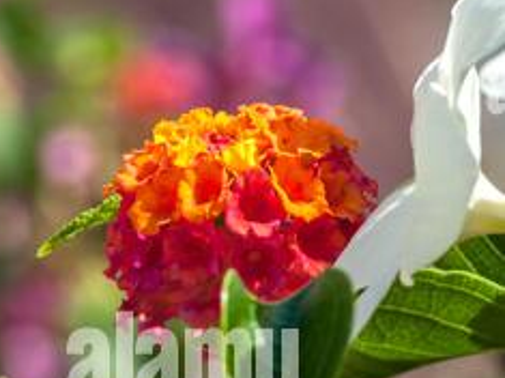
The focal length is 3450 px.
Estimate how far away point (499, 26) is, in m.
0.440
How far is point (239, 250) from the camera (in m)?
0.468
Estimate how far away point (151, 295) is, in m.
0.476
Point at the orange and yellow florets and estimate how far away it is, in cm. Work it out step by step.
Pixel: (233, 209)
Opposite edges: (110, 258), (353, 160)
Apparent span = √((353 − 110)² + (258 − 160)²) = 262 px
Real span ≈ 3.6 cm
Distance = focal length × real span ÷ apparent span = 3450 × 3.6 ÷ 262 = 47.4 cm
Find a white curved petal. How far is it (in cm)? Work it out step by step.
Pixel: (441, 166)
Opposite edges: (428, 265), (469, 71)
Apparent span = √((469 − 428)² + (265 − 71)²) = 198 px
Real span ≈ 2.5 cm
Distance = focal length × real span ÷ apparent span = 3450 × 2.5 ÷ 198 = 43.6 cm
